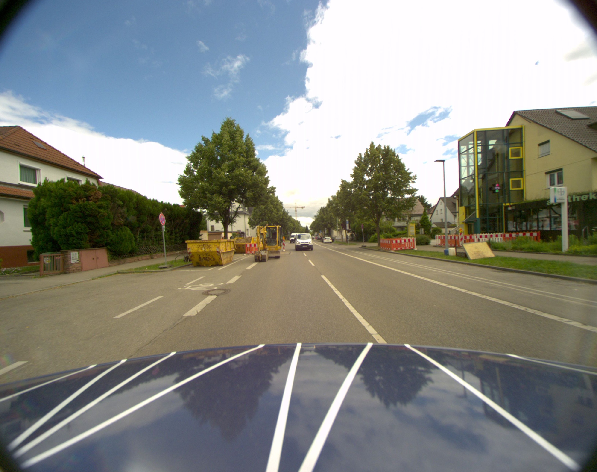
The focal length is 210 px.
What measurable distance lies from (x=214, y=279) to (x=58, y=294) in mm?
4703

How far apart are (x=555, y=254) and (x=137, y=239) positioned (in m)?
24.6

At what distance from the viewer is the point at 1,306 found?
5.74 meters

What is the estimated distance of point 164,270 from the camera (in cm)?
1054

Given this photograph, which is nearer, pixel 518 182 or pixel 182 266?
pixel 182 266

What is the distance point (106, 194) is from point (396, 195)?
869 inches

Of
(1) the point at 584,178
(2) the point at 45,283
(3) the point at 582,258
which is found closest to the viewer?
(2) the point at 45,283

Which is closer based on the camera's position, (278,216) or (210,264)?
(210,264)

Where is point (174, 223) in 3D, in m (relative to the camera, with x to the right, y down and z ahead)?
(-11.27, -1.35, 18.79)

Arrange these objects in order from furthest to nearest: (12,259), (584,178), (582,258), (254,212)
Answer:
(254,212)
(584,178)
(12,259)
(582,258)

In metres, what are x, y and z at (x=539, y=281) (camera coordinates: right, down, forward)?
(8.08, 1.45, 7.05)

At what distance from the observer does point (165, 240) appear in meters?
17.7

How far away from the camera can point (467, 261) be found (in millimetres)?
10748

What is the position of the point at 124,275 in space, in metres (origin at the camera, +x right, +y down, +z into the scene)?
(-8.31, 1.76, 9.92)

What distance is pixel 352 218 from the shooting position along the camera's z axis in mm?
36489

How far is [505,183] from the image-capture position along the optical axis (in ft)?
61.7

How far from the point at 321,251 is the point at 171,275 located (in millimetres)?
14239

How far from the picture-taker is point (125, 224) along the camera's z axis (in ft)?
42.2

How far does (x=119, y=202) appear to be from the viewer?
12.3 m

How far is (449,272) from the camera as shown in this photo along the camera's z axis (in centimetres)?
891

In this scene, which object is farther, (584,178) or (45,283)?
(584,178)

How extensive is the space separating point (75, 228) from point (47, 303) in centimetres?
618

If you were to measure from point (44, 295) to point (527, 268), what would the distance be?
17210 mm
